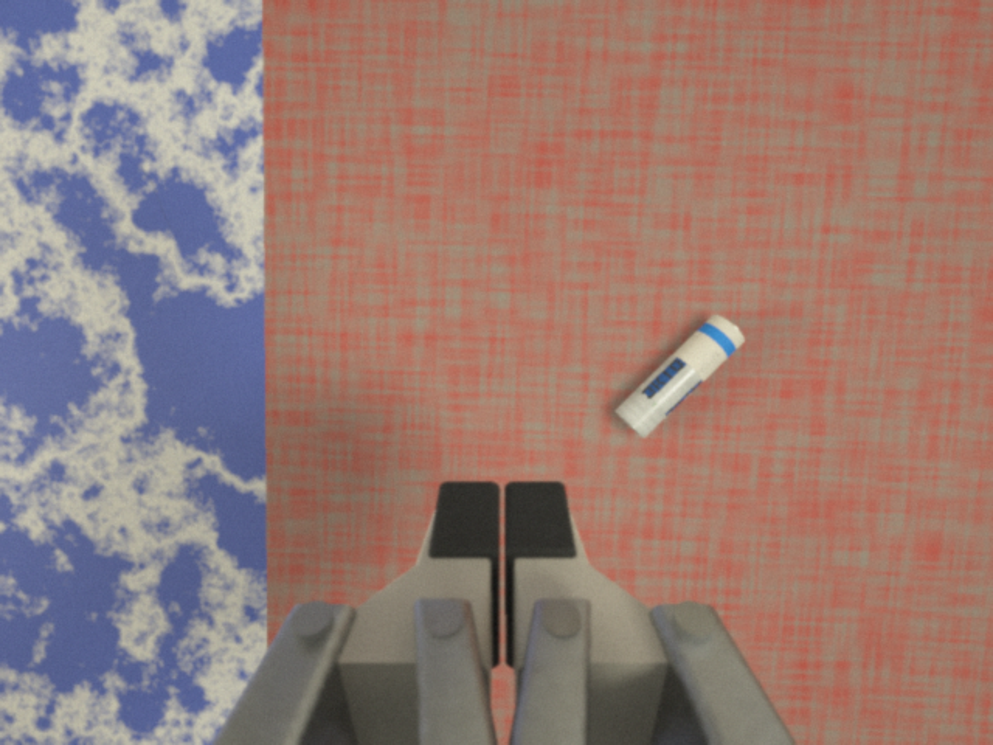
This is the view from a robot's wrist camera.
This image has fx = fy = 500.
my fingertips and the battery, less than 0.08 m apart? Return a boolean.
false
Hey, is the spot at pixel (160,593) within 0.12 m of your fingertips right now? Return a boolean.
false
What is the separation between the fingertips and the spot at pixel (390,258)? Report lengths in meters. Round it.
around 0.13 m
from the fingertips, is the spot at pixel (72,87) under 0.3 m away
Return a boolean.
true
